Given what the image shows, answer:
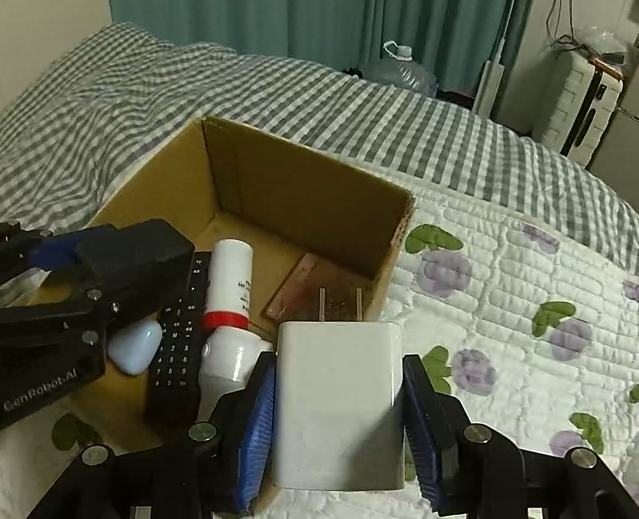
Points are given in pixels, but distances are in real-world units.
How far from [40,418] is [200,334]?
0.491 feet

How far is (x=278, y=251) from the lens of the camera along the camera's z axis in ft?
1.096

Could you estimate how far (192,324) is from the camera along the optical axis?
267 millimetres

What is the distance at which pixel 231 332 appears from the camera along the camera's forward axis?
244 millimetres

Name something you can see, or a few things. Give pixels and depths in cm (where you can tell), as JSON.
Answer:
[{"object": "grey-and-white checked blanket", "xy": [340, 106], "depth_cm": 44.7}, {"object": "red band", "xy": [225, 321]}]

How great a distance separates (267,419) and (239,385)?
0.145 m

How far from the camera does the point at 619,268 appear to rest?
0.976 feet

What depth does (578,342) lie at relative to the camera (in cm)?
28.0

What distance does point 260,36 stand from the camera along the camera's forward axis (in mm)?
1237

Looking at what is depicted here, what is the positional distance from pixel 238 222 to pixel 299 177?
0.103 meters

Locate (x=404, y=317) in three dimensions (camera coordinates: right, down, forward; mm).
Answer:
(72, 49, 305)

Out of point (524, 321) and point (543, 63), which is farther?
point (543, 63)

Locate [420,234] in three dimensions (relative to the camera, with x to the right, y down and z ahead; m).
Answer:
(0.091, -0.023, 0.323)

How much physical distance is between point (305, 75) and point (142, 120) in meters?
0.244

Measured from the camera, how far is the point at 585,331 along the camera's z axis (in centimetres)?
27.8

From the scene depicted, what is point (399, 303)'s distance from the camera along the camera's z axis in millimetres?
313

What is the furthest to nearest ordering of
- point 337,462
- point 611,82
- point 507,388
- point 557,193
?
point 611,82 → point 557,193 → point 507,388 → point 337,462

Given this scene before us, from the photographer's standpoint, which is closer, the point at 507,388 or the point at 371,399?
the point at 371,399
